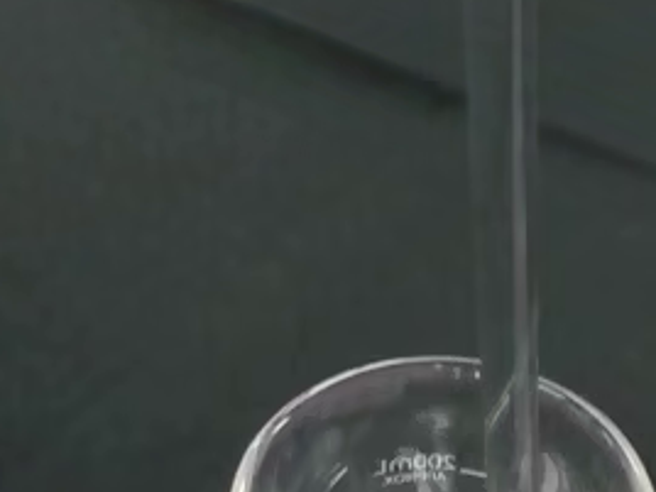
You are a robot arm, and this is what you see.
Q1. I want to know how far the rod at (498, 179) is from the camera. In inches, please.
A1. 17.3

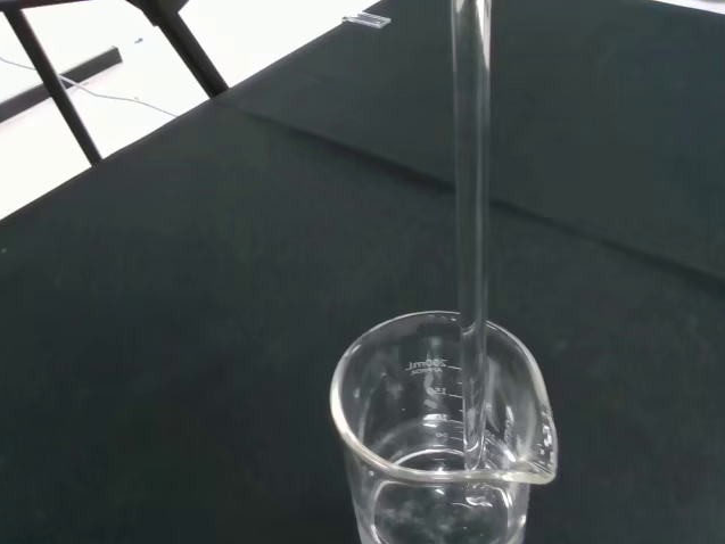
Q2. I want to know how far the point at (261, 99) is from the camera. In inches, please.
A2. 22.3

